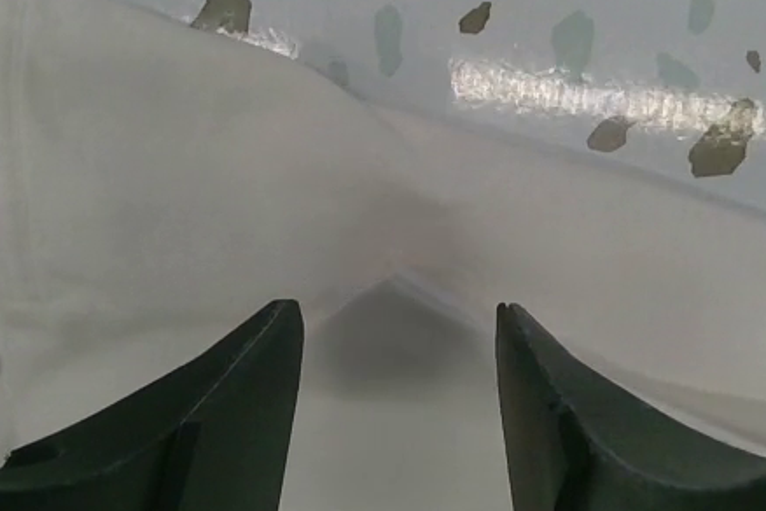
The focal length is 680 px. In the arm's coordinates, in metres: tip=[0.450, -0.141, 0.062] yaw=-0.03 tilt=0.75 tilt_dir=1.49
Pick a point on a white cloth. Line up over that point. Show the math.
White cloth: pixel (179, 181)
Going straight down, the gripper lands at: (396, 277)
Offset right in the picture: about -0.057 m
Offset up in the picture: about 0.027 m
Picture right, in the arm's axes = (cos(yaw), sin(yaw)) = (cos(-0.03), sin(-0.03)) = (1.000, -0.030)
Picture up, in the arm's axes = (-sin(yaw), cos(yaw)) = (0.030, 1.000)
Move = offset right * picture right + offset up * picture up = -0.057 * (1.000, -0.030) + 0.027 * (0.030, 1.000) = (-0.056, 0.029) m
Goal = tip + move = (0.450, -0.141) + (-0.056, 0.029) = (0.394, -0.112) m
Length of the move = sqrt((-0.056)^2 + 0.029^2) = 0.063 m
Lined up before the move (within 0.02 m)? 0.063 >= 0.02, so no
